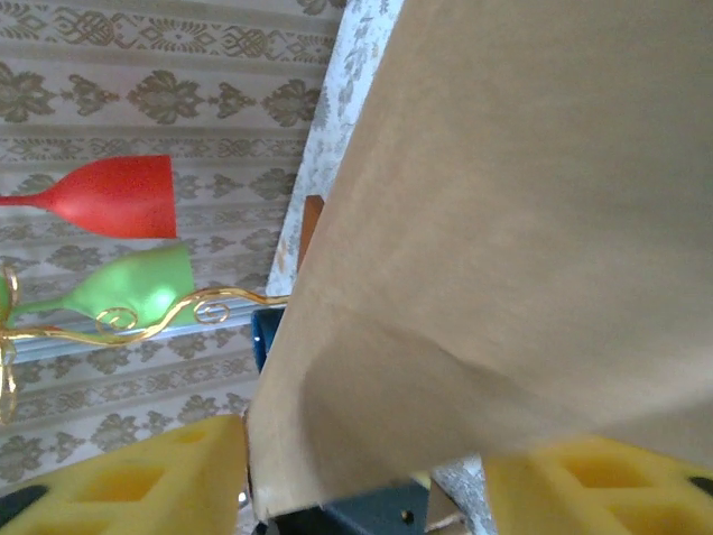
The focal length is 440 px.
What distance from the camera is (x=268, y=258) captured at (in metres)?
0.79

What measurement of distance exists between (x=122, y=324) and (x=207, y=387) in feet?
1.46

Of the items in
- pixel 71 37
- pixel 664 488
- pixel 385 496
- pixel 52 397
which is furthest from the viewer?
pixel 52 397

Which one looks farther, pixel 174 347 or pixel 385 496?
pixel 174 347

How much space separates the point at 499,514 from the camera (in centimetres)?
8.6

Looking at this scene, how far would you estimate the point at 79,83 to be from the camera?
409 millimetres

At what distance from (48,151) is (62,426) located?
1.591 feet

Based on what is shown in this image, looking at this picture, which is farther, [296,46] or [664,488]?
[296,46]

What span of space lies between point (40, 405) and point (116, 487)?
83.1 centimetres

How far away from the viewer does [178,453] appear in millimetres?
73

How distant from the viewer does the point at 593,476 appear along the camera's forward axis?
71 mm

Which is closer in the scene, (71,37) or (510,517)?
(510,517)

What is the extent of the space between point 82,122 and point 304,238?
0.26m

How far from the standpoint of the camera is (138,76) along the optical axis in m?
0.42

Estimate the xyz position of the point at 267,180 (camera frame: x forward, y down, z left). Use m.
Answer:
(0.606, -0.121, 0.123)

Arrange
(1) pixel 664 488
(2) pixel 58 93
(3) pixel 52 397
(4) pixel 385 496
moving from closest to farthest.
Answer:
(1) pixel 664 488 < (4) pixel 385 496 < (2) pixel 58 93 < (3) pixel 52 397

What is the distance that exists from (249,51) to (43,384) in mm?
664

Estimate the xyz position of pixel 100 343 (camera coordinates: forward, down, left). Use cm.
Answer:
(40.7, 7.1, 23.9)

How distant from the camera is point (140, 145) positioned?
0.49m

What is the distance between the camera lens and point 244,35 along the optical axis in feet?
1.37

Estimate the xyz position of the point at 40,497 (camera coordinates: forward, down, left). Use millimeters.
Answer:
(62, 33, 45)

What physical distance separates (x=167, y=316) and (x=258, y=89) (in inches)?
10.15

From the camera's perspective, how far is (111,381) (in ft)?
2.52
